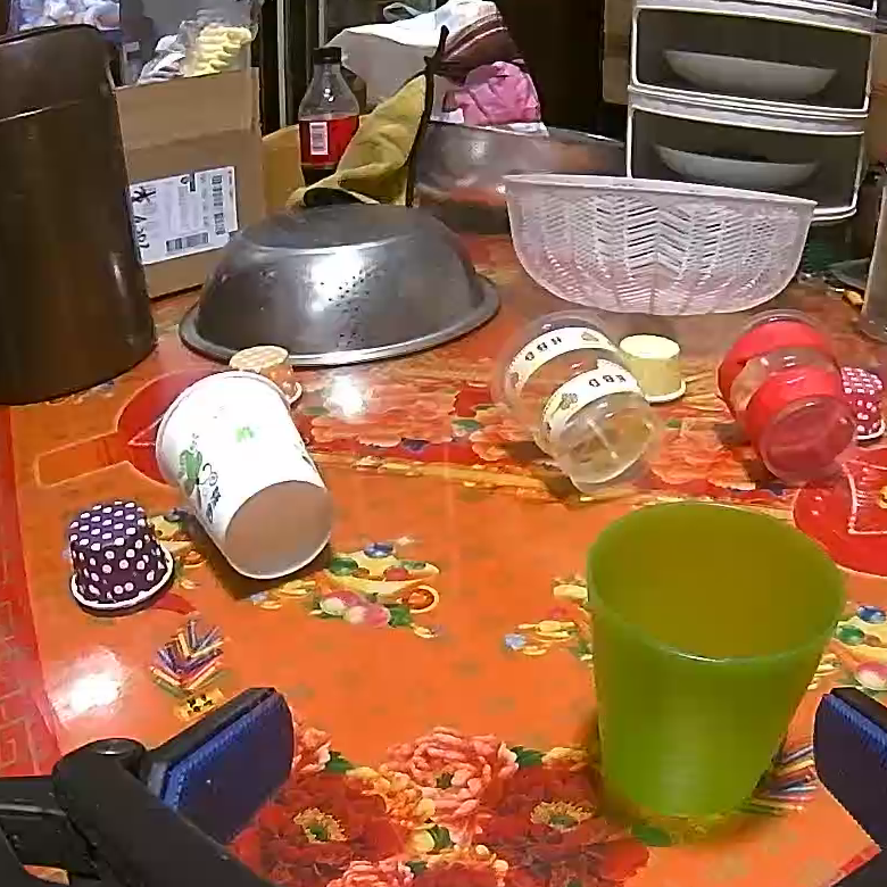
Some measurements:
The white paper cup at (240, 471), the upturned steel colander at (342, 283): which is bigger in real life?
Answer:
the upturned steel colander
In comparison with the red jar at (786, 397), is the upturned steel colander at (342, 283) positioned left or right in the photo?
Answer:
left
Given that the red jar at (786, 397) won't move, must the brown jug at (30, 221) go left or right to reach it?
Answer:
right
